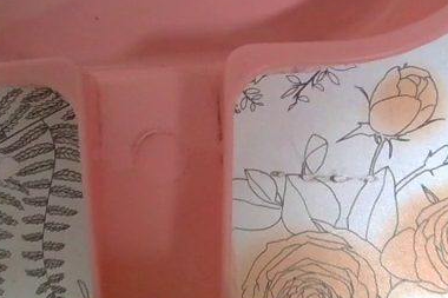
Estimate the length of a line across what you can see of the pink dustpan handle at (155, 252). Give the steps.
True size ≈ 2.3 cm
Edge pixels: (93, 254), (229, 251)
Apparent size = √((229 − 93)² + (254 − 251)²) = 136 px
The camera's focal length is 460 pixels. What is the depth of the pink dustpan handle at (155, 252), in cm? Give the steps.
Distance from the camera = focal length × true size / apparent size = 460 × 2.3 / 136 = 7.8 cm
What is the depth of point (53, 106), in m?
0.13
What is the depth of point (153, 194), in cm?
7.5
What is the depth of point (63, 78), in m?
0.07
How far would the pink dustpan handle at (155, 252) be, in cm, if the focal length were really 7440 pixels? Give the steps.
Distance from the camera = focal length × true size / apparent size = 7440 × 2.3 / 136 = 125.8 cm
